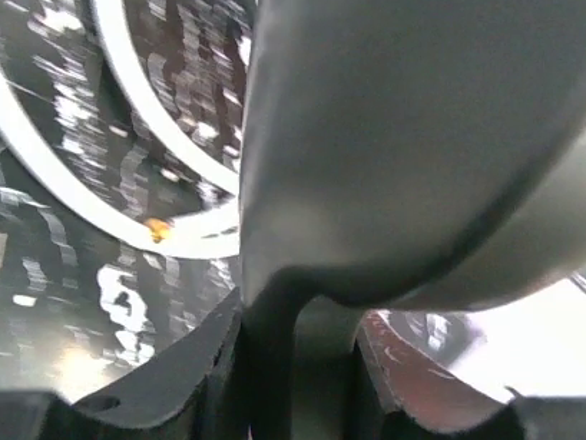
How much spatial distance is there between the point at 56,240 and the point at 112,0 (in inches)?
6.37

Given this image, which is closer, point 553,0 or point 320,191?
point 553,0

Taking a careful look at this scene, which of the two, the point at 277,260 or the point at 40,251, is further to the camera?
the point at 40,251

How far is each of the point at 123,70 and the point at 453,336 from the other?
58.7cm

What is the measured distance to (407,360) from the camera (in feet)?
0.307

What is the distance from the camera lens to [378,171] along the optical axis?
0.073 m

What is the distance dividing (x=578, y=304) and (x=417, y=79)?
858 mm

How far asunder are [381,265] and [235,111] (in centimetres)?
41.3

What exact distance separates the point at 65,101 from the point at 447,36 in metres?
0.328

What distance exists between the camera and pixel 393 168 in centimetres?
7.1

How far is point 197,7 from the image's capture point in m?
0.453

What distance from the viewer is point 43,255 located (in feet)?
1.048

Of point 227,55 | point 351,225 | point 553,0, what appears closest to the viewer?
point 553,0

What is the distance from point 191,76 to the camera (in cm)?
43.5

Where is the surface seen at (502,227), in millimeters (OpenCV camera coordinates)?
(23, 1, 60)

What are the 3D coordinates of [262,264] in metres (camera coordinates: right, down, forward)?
(-0.005, 0.008, 0.098)

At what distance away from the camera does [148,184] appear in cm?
38.7

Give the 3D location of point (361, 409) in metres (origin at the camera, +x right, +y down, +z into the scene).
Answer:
(0.011, 0.031, 0.091)

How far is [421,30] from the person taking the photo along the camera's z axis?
65 mm

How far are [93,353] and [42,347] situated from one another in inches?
1.28

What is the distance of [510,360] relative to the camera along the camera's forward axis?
873mm

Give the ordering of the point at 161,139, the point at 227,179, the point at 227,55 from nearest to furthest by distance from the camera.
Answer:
the point at 161,139
the point at 227,179
the point at 227,55

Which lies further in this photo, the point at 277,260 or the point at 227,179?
the point at 227,179
